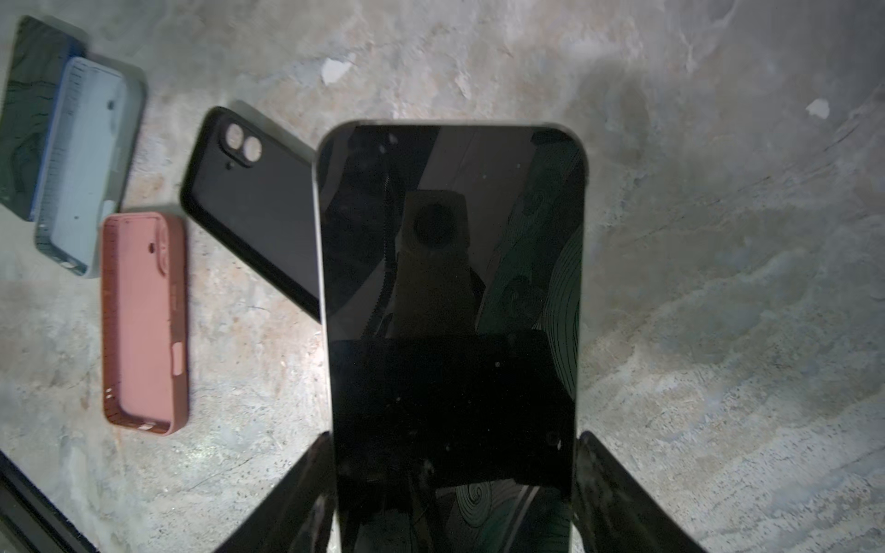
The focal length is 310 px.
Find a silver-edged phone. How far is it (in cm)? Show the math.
Position in the image: (450, 286)
Edge pixels: (325, 336), (577, 339)
Span in pixels = √((577 − 325)² + (339 − 336)²) = 252 px
Actual span ≈ 6.9 cm
Distance = focal length × actual span / span in pixels = 310 × 6.9 / 252 = 8.5 cm
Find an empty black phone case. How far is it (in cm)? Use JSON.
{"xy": [250, 201], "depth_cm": 20.9}
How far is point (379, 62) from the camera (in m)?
0.186
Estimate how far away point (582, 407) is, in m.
0.161
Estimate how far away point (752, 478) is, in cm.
14.4
